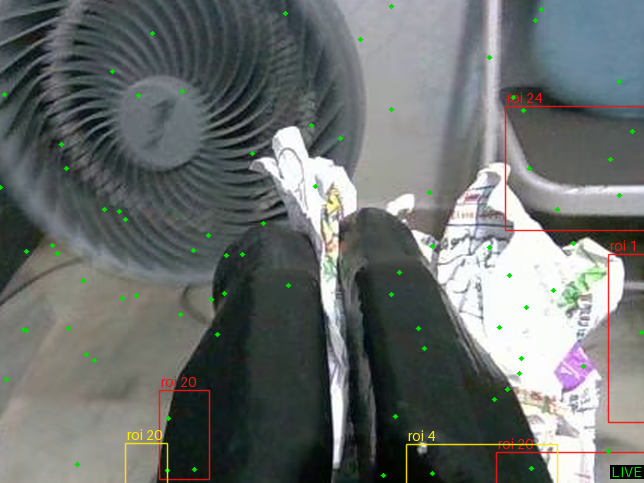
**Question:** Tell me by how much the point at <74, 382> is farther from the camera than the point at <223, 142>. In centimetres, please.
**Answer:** 64.6 centimeters

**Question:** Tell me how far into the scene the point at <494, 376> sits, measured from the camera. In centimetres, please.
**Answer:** 6.6 centimeters

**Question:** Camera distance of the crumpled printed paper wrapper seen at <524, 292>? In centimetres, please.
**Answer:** 10.4 centimeters

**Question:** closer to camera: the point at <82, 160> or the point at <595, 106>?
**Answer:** The point at <82, 160>

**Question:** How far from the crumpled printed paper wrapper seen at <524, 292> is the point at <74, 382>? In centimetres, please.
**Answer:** 107.1 centimeters

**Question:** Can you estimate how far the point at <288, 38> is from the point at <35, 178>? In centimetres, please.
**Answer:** 20.2 centimeters

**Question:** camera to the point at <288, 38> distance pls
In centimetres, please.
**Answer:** 37.3 centimeters

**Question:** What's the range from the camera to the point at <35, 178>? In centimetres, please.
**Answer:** 41.1 centimeters

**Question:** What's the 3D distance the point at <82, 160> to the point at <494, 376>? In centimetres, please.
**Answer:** 40.0 centimeters

